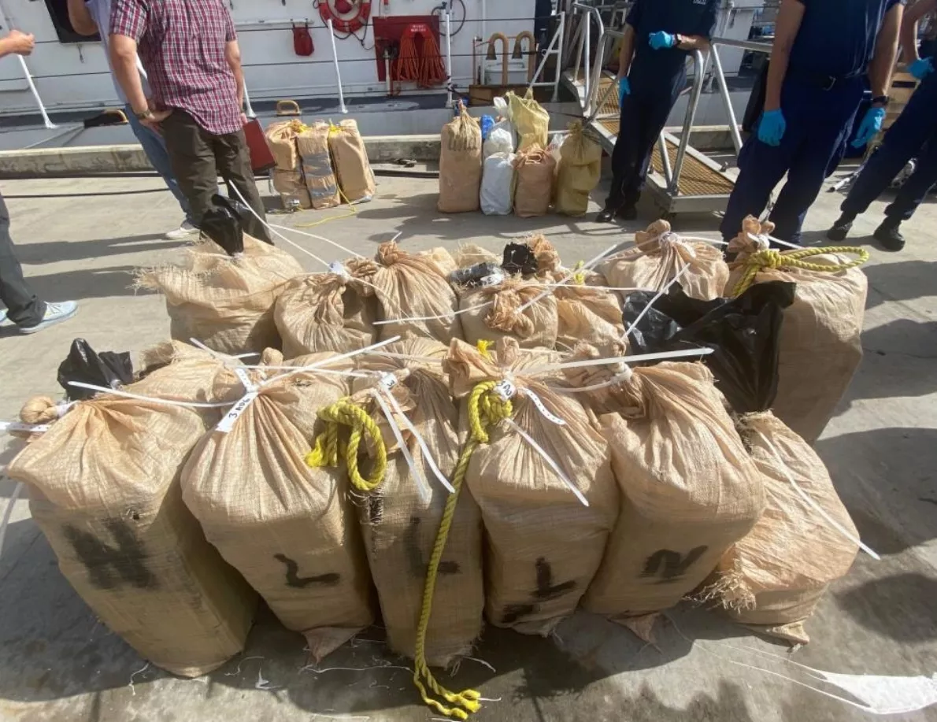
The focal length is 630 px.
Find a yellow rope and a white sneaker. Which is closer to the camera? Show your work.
Yellow rope: pixel (795, 262), depth ≈ 152.2 cm
White sneaker: pixel (53, 316), depth ≈ 258.4 cm
Comparison: 152.2 < 258.4
Closer: yellow rope
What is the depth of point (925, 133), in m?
2.996
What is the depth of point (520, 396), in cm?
116.4
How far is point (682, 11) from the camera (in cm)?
290.3
